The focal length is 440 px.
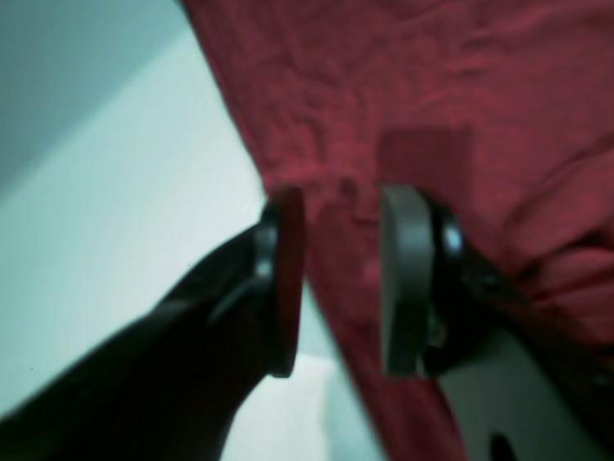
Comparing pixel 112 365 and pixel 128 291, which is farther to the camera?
pixel 128 291

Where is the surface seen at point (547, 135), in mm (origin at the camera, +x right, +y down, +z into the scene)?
(89, -35, 156)

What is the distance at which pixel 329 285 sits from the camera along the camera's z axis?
0.195 m

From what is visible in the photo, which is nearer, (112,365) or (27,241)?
(112,365)

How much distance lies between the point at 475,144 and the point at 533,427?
0.424ft

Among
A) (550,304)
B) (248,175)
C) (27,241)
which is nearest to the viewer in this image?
(550,304)

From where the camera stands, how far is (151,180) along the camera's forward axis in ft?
0.889

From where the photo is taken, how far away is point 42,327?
31.4 cm

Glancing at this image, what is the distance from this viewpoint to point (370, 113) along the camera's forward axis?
195 millimetres

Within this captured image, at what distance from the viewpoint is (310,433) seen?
196mm

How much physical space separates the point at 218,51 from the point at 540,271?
0.196 meters

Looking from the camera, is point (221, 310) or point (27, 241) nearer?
point (221, 310)

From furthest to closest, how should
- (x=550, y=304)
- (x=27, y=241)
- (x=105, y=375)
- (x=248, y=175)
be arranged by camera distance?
1. (x=27, y=241)
2. (x=248, y=175)
3. (x=550, y=304)
4. (x=105, y=375)

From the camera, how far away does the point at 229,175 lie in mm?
238

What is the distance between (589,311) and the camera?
141 millimetres

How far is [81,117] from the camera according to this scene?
313 mm

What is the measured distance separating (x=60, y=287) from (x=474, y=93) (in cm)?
28.0

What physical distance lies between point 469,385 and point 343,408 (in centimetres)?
11.3

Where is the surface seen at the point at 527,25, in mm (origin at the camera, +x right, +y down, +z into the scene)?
(84, -78, 163)

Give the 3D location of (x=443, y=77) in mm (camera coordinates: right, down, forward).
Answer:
(56, -63, 180)

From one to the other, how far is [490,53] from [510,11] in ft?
0.056

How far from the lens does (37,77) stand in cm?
34.9

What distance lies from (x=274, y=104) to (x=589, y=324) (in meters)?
0.168
